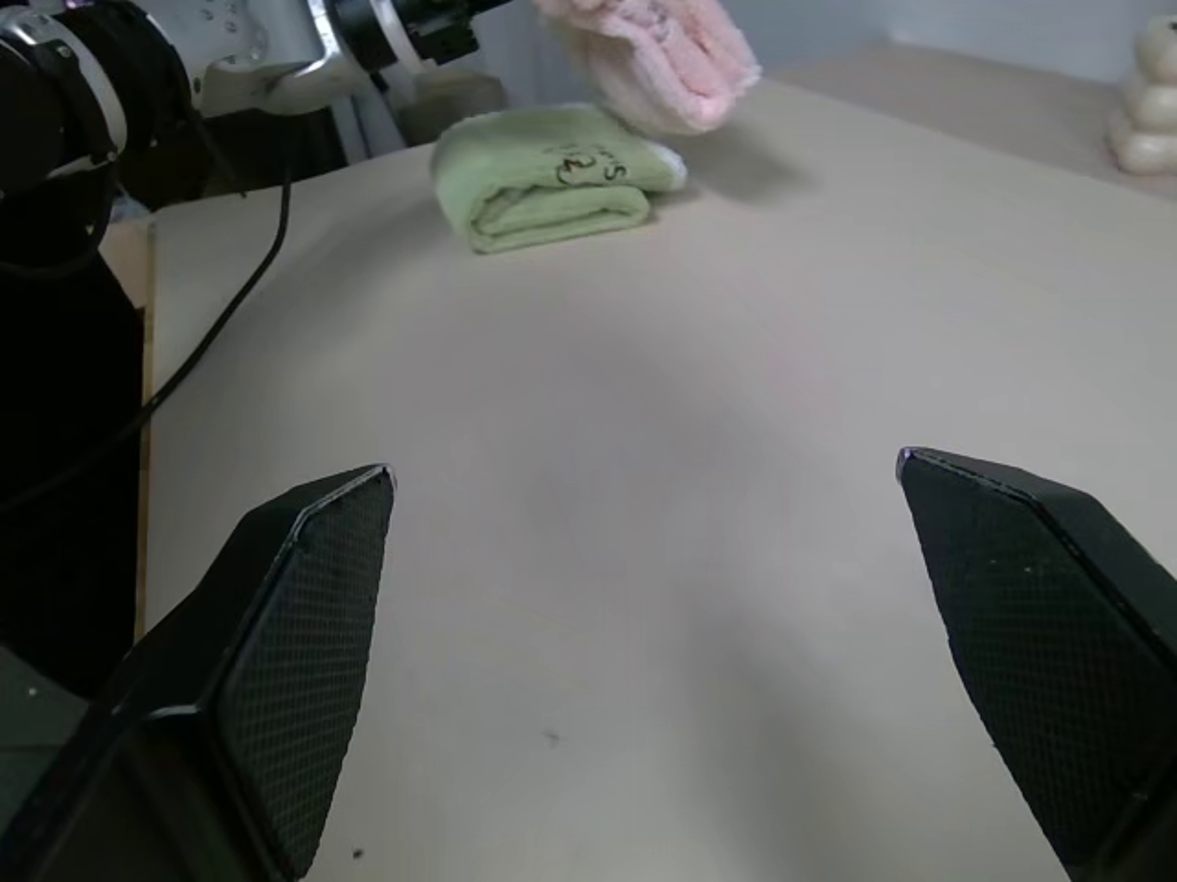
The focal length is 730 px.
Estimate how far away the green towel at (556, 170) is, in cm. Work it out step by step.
Real size ~ 15.8 cm
Endpoints: (436, 193), (668, 150)
Apparent size = sqrt((668 - 436)**2 + (193 - 150)**2) = 236 px
Depth = focal length * real size / apparent size = 730 * 15.8 / 236 = 48.9 cm
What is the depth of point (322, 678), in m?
0.07
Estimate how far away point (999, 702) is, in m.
0.08
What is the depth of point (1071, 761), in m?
0.07
